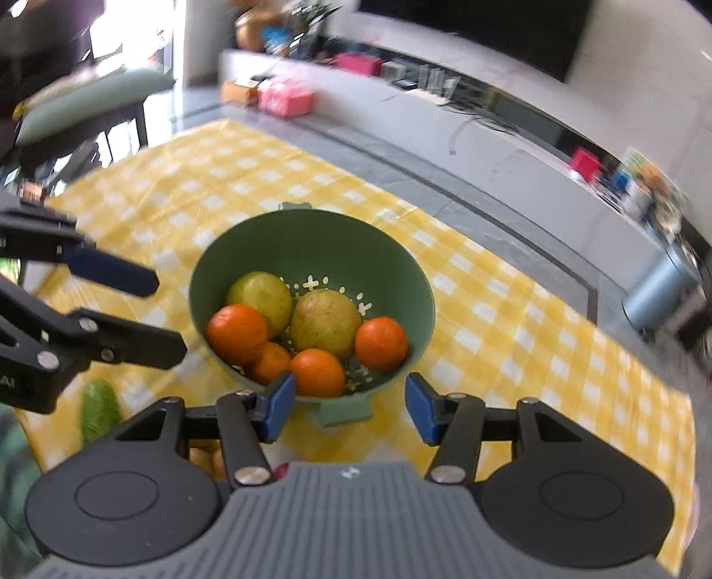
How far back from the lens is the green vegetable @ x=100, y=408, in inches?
7.8 inches
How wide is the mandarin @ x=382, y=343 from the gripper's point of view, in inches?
1.7 inches
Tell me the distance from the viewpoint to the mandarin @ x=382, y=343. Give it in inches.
9.9 inches
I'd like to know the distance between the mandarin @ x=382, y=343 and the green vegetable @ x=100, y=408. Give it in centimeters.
23.2 centimeters
